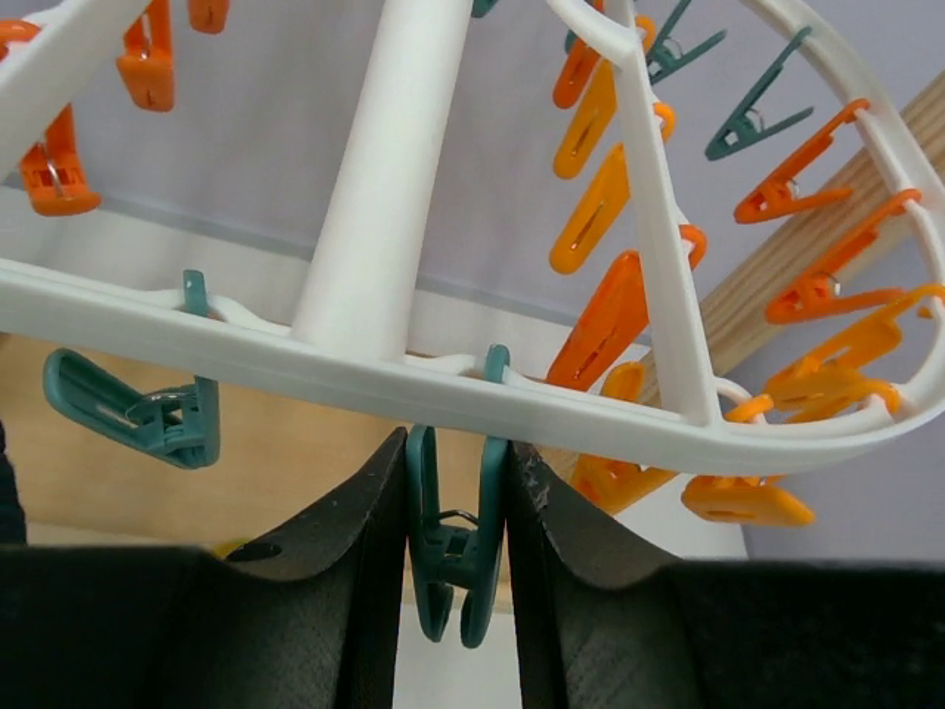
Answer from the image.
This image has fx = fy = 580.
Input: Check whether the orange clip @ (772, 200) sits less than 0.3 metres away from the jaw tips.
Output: yep
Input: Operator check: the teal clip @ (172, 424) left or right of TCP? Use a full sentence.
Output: The side of the gripper that the teal clip @ (172, 424) is on is the left.
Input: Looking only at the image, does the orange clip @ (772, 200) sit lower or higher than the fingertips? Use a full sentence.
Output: The orange clip @ (772, 200) is higher in the image.
